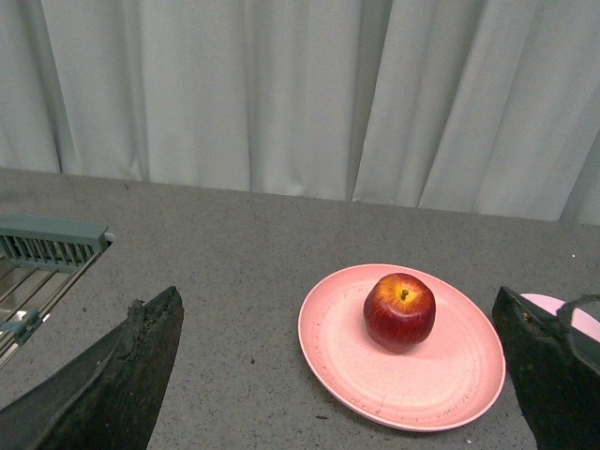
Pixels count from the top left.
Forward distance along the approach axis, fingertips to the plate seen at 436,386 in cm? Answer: 18.0 cm
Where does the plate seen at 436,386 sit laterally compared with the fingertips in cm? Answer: right: 13.6 cm
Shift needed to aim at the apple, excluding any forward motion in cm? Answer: right: 9.4 cm, then down: 20.0 cm
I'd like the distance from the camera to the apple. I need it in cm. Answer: 39.1 cm
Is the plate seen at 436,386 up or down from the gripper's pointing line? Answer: down
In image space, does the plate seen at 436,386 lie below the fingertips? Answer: yes
